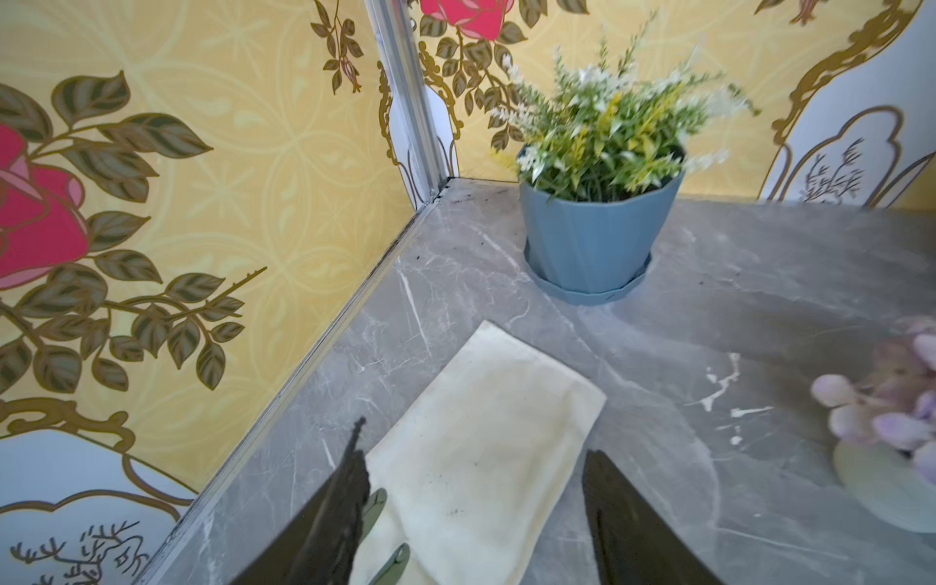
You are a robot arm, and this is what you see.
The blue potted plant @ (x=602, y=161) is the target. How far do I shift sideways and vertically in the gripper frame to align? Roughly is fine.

9 cm right, 6 cm up

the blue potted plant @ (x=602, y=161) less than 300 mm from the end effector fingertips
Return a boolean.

true

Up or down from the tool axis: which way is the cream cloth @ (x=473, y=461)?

down

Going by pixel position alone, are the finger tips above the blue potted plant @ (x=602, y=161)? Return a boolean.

false

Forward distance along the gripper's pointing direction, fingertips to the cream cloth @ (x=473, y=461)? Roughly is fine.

10 cm

